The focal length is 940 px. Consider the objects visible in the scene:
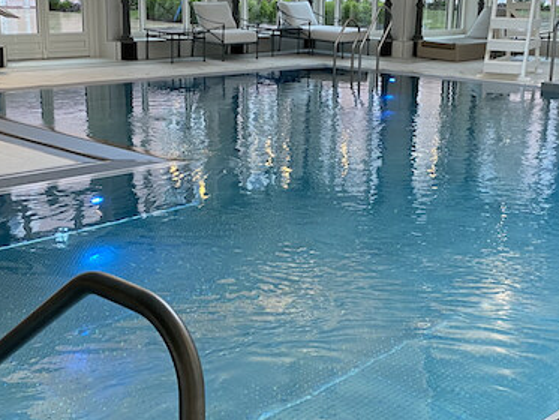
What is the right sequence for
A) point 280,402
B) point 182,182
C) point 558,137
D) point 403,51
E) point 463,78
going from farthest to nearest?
point 403,51 > point 463,78 > point 558,137 > point 182,182 > point 280,402

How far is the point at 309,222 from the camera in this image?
6.21 meters

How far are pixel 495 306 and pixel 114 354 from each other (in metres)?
1.94

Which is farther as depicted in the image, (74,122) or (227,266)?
(74,122)

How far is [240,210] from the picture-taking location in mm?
6452

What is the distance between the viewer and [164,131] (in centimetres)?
925

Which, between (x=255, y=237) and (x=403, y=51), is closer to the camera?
(x=255, y=237)

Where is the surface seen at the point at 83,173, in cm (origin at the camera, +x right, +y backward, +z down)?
(-151, -727, -28)

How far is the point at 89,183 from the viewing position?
23.1 ft

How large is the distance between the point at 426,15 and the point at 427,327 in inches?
645

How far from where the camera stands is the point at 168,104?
11.0m

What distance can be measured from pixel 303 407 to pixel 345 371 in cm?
39

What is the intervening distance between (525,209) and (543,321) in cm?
219

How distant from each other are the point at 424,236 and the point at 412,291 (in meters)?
1.04

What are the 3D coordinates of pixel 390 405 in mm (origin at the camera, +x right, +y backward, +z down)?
(438, -3705, 772)

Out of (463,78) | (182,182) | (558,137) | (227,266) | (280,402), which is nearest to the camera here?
(280,402)

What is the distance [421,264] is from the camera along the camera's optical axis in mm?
5409

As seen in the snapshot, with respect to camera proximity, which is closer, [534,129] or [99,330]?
[99,330]

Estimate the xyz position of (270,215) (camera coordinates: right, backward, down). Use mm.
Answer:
(-60, -6368, 35)

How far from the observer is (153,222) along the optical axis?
20.1ft

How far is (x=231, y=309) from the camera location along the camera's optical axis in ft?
15.3

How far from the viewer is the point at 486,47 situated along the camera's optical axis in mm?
16110

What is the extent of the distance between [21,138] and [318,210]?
10.9 feet
